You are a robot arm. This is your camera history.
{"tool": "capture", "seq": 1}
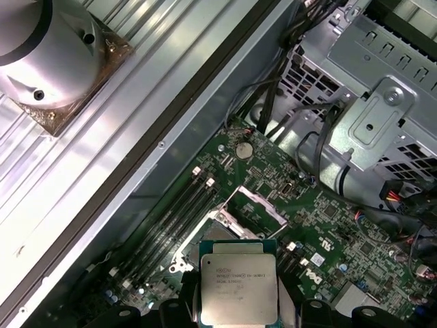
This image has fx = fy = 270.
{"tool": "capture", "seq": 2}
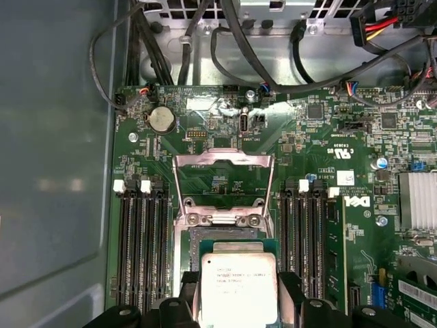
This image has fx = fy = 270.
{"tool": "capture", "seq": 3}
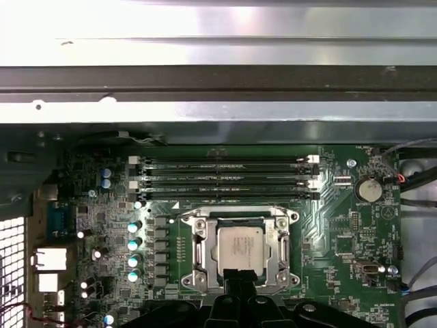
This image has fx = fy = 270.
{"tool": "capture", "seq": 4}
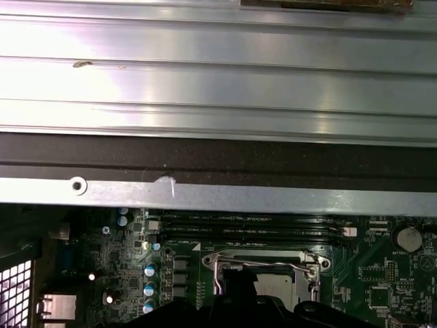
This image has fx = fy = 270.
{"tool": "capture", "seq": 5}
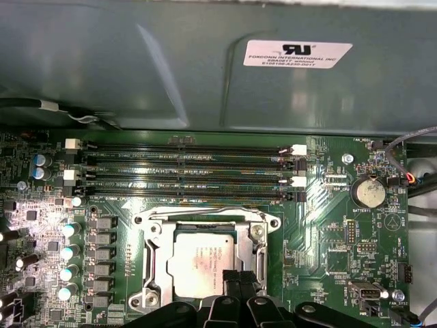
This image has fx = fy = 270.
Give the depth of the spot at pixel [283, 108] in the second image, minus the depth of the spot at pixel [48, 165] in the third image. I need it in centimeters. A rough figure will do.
3
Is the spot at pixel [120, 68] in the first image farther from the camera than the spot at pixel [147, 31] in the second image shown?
yes
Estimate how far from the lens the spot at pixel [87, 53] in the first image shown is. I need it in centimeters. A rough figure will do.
33
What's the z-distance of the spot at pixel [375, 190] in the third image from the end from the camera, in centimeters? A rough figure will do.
23
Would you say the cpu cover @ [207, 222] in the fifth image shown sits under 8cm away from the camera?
no
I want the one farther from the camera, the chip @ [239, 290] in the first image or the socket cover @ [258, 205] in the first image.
socket cover
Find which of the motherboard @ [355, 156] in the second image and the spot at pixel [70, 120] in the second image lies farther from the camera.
motherboard @ [355, 156] in the second image
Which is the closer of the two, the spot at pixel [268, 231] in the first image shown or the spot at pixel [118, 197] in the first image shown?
spot at pixel [118, 197] in the first image shown
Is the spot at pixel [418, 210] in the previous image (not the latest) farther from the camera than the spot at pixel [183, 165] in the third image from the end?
no
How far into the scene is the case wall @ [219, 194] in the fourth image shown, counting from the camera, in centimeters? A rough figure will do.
7
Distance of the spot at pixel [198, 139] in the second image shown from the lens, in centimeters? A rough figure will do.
22
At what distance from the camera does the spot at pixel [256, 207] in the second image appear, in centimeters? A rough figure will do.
20
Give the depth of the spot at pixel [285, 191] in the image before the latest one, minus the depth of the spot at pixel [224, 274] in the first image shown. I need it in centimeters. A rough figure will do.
-7
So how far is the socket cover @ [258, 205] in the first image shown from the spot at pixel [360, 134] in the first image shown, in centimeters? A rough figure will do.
13
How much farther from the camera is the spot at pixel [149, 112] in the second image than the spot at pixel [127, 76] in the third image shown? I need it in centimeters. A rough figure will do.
13
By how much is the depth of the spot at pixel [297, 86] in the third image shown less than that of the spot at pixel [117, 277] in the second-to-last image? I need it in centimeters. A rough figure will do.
13
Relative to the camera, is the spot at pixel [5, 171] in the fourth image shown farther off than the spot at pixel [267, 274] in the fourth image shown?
no
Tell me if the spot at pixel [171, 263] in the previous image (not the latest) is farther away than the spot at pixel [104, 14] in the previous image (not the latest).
no
